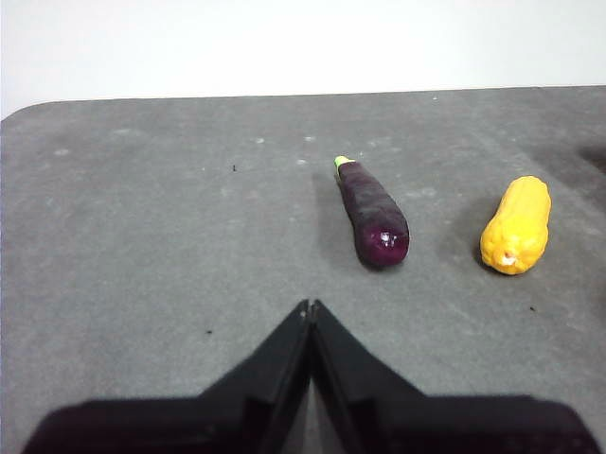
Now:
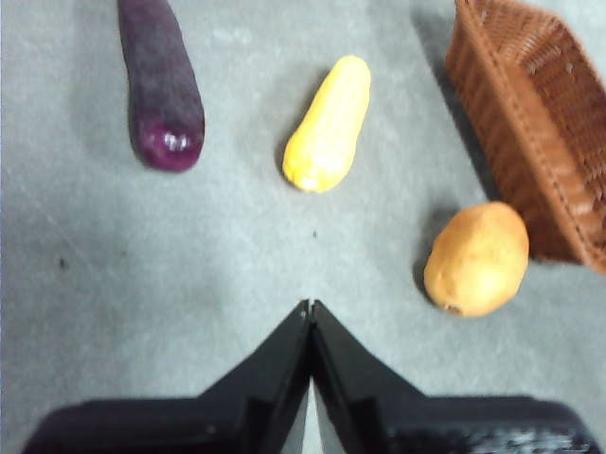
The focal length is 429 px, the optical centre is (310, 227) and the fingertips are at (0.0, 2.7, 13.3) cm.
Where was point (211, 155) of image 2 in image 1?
[418, 260]
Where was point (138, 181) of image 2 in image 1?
[367, 279]
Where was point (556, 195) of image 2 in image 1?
out of view
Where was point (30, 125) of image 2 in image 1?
[296, 256]
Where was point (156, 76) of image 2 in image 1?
[370, 205]
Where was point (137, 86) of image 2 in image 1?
[358, 213]
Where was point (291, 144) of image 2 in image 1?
[483, 235]
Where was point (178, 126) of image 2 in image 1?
[389, 225]
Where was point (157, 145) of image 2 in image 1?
[377, 240]
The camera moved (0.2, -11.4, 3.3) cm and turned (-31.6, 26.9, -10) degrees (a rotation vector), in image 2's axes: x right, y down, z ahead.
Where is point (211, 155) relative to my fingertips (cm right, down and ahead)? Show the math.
Same point in image 1: (418, 260)
Lens distortion: small
Corrected for the turn = (418, 260) rotated by (31.6, -26.9, 10) degrees = (224, 5)
Parallax in y = 5 - 155 = -150 px
Pixels from centre = 5 - 227 = -222 px
Depth = (focal length * move down - pixels from centre * move ahead) / parallax = (429 * (-11.4) - (-222) * 3.3) / (-150) = (-4890.6 - (-732.6)) / (-150) = -4158 / (-150) = 27.7 cm
Right of the camera = (x - centre x) * depth / focal length = (211 - 310) * 27.7 / 429 = -6.4 cm
Down from the camera = (y - centre y) * depth / focal length = (155 - 227) * 27.7 / 429 = -4.6 cm
From the fingertips = (right, down, depth) - fingertips = (-6.4, -4.6, 27.7) - (0.0, 2.7, 13.3) = (-6.4, -7.3, 14.4) cm
Between the fingers? no
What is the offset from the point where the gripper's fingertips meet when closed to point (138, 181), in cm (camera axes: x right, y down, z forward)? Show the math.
Same point in image 1: (367, 279)
Lens distortion: small
Corrected for the turn = (367, 279) rotated by (31.6, -26.9, 10) degrees = (163, 12)
Parallax in y = 12 - 181 = -169 px
Pixels from centre = 12 - 227 = -215 px
Depth = (focal length * move down - pixels from centre * move ahead) / parallax = (429 * (-11.4) - (-215) * 3.3) / (-169) = (-4890.6 - (-709.5)) / (-169) = -4181.1 / (-169) = 24.7 cm
Right of the camera = (x - centre x) * depth / focal length = (138 - 310) * 24.7 / 429 = -9.9 cm
Down from the camera = (y - centre y) * depth / focal length = (181 - 227) * 24.7 / 429 = -2.6 cm
From the fingertips = (right, down, depth) - fingertips = (-9.9, -2.6, 24.7) - (0.0, 2.7, 13.3) = (-9.9, -5.3, 11.4) cm
Between the fingers? no
